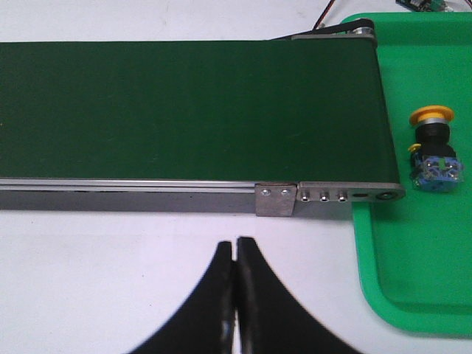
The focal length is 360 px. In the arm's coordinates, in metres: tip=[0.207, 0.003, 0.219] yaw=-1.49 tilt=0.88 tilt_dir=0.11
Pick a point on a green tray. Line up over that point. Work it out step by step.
Green tray: at (414, 240)
Spot straight below the gripper: (253, 334)
Gap right in the image: about 0.143 m
Gap up in the image: about 0.074 m
Image right, in the arm's axes = (cos(yaw), sin(yaw)) = (cos(-1.49), sin(-1.49)) = (0.081, -0.997)
Image up, in the arm's axes = (-sin(yaw), cos(yaw)) = (0.997, 0.081)
Move = gap right * image right + gap up * image up = 0.143 * (0.081, -0.997) + 0.074 * (0.997, 0.081) = (0.085, -0.137) m
Goal = tip + move = (0.207, 0.003) + (0.085, -0.137) = (0.292, -0.134) m
Length of the move = sqrt(0.085^2 + (-0.137)^2) = 0.161 m
Already lined up (within 0.02 m)? 0.161 >= 0.02, so no
